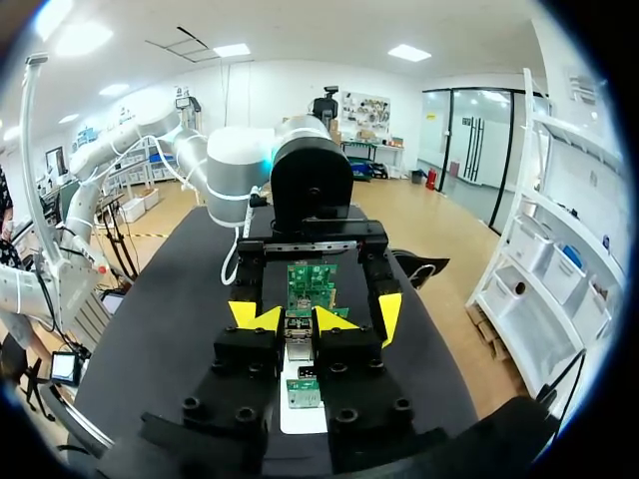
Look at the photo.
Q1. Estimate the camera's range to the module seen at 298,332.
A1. Depth: 12 centimeters.

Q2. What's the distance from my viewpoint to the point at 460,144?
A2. 301 centimeters.

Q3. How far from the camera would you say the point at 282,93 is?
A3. Roughly 345 centimeters.

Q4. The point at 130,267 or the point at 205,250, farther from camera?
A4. the point at 130,267

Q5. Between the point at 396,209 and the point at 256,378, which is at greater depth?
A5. The point at 396,209 is more distant.

